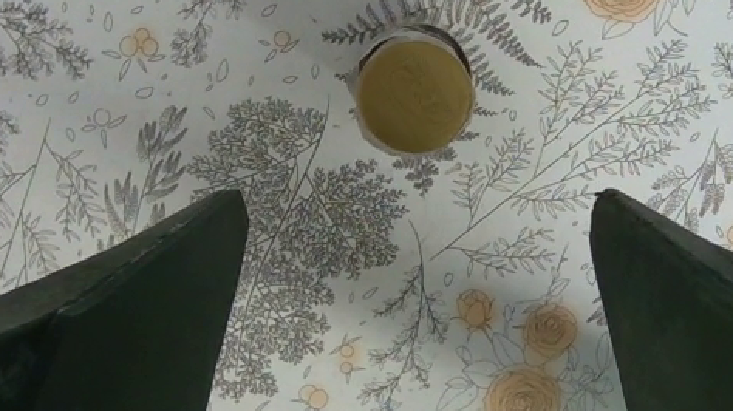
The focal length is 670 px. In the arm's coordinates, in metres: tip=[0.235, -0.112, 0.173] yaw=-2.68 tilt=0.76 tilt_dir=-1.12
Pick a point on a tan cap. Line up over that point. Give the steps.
Tan cap: at (415, 81)
Going straight down, the gripper lands at: (417, 119)
Offset right in the picture ~ 0.001 m
Offset up in the picture ~ 0.026 m
Picture right, in the arm's axes = (cos(yaw), sin(yaw)) = (cos(-2.68), sin(-2.68)) = (-0.895, -0.445)
Picture up, in the arm's axes = (-sin(yaw), cos(yaw)) = (0.445, -0.895)
Move = offset right * picture right + offset up * picture up = 0.001 * (-0.895, -0.445) + 0.026 * (0.445, -0.895) = (0.011, -0.024) m
Target = tip + move = (0.235, -0.112) + (0.011, -0.024) = (0.246, -0.136) m
Length of the move = sqrt(0.011**2 + (-0.024)**2) = 0.026 m
Lined up before the move (within 0.02 m)? 0.026 >= 0.02, so no
